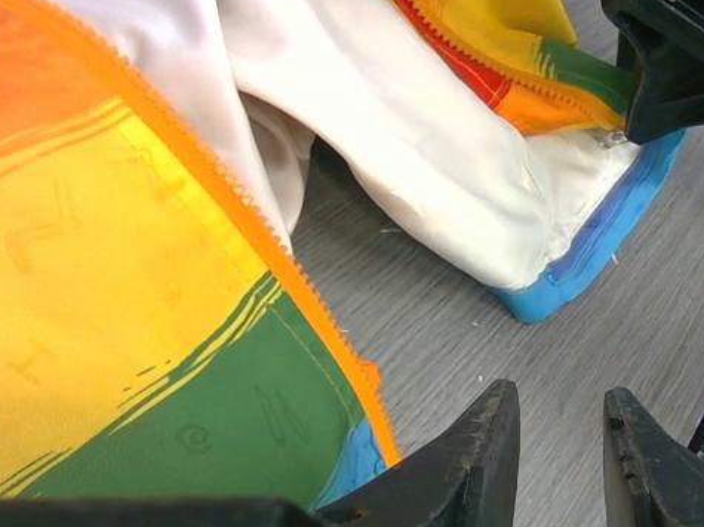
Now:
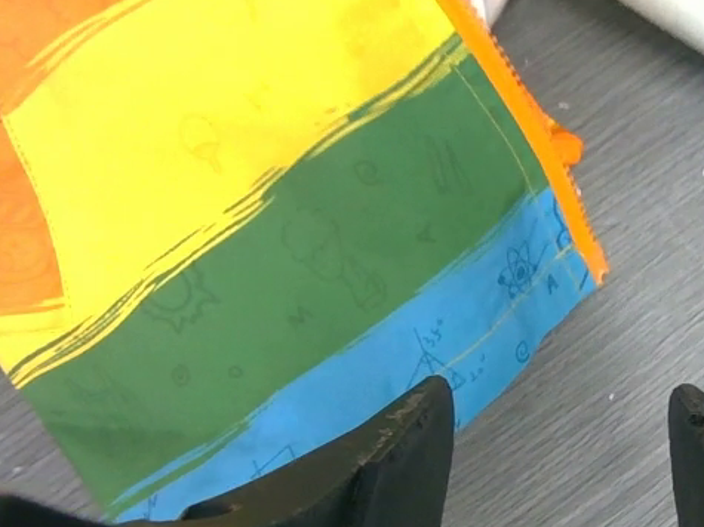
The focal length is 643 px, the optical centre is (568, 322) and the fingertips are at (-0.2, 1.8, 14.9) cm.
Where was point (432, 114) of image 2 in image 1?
[256, 360]
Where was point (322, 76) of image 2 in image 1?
[133, 333]
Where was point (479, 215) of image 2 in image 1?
[318, 463]
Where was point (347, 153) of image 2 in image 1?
[170, 417]
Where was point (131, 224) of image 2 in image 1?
out of view
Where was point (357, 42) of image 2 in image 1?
[170, 290]
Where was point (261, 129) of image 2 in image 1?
[39, 404]
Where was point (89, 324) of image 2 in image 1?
out of view
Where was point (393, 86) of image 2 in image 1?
[213, 335]
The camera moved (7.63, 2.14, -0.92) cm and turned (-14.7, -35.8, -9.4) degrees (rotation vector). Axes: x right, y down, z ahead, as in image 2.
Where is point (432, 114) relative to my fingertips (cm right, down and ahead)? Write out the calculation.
Match in image 1: (256, 360)
Lens distortion: small
Without the rotation = (256, 360) rotated by (14.7, 35.8, 9.4) degrees = (691, 177)
Shift in x = 691 - 432 = 259 px
Pixels from centre = 691 - 568 = 123 px
Depth = (focal length × move right - pixels from centre × move ahead) / shift = (643 × 7.63 - 123 × (-0.92)) / 259 = (4906.09 - (-113.16)) / 259 = 5019.25 / 259 = 19.4 cm
Right of the camera = (x - centre x) × depth / focal length = (432 - 568) × 19.4 / 643 = -4.1 cm
Down from the camera = (y - centre y) × depth / focal length = (114 - 322) × 19.4 / 643 = -6.3 cm
From the fingertips = (right, down, depth) - fingertips = (-4.1, -6.3, 19.4) - (-0.2, 1.8, 14.9) = (-3.9, -8.1, 4.5) cm
Is that point where the fingertips would close? no
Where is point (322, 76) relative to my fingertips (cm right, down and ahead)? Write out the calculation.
Match in image 1: (133, 333)
Lens distortion: small
Without the rotation = (133, 333) rotated by (14.7, 35.8, 9.4) degrees = (598, 142)
Shift in x = 598 - 322 = 276 px
Pixels from centre = 598 - 568 = 30 px
Depth = (focal length × move right - pixels from centre × move ahead) / shift = (643 × 7.63 - 30 × (-0.92)) / 276 = (4906.09 - (-27.6)) / 276 = 4933.69 / 276 = 17.9 cm
Right of the camera = (x - centre x) × depth / focal length = (322 - 568) × 17.9 / 643 = -6.8 cm
Down from the camera = (y - centre y) × depth / focal length = (76 - 322) × 17.9 / 643 = -6.8 cm
From the fingertips = (right, down, depth) - fingertips = (-6.8, -6.8, 17.9) - (-0.2, 1.8, 14.9) = (-6.6, -8.6, 3.0) cm
Is that point where the fingertips would close? no
